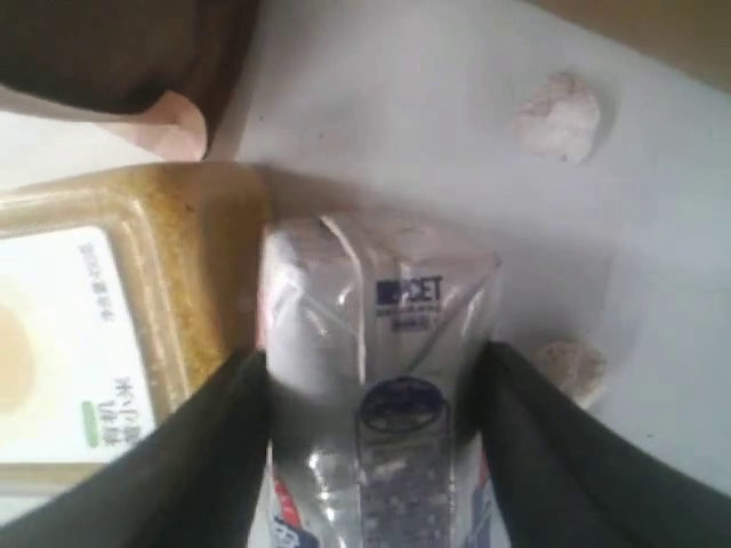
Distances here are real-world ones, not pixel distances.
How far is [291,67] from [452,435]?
110 millimetres

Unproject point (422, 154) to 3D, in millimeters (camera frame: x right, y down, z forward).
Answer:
(16, -27, 157)

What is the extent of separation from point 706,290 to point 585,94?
0.192 feet

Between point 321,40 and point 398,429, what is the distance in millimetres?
114

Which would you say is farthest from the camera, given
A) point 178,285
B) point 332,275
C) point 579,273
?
point 579,273

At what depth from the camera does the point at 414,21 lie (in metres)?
0.151

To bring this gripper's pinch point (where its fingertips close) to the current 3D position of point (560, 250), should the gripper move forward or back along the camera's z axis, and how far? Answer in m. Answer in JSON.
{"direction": "forward", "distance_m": 0.031}

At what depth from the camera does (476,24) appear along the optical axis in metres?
0.147

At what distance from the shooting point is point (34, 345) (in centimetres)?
13.2

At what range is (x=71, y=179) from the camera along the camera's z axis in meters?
0.125

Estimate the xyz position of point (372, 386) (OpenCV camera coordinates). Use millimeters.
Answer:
(1, 24, 98)

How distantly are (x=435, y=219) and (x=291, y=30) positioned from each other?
0.067 m

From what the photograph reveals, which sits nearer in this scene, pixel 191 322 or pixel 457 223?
pixel 191 322

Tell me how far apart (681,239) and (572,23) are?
61 millimetres

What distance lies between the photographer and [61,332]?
5.10 inches

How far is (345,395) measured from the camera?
0.320 feet

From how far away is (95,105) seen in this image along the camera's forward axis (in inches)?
4.48

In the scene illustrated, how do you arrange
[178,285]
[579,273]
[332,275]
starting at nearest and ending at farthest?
[332,275]
[178,285]
[579,273]

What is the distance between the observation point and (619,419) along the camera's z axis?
0.505 ft

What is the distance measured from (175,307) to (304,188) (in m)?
0.058

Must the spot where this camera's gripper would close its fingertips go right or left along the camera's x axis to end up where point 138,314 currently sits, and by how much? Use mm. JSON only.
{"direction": "left", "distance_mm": 49}

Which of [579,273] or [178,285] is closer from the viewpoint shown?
[178,285]

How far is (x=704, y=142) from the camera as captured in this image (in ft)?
0.455

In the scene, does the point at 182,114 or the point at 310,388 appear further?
the point at 182,114

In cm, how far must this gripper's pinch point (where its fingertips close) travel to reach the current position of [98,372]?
6.1

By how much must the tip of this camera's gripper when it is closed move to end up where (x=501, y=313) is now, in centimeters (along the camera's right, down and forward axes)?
(3.9, -1.4, 3.7)

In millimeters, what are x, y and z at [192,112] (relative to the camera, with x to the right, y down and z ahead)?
(-44, -35, 143)
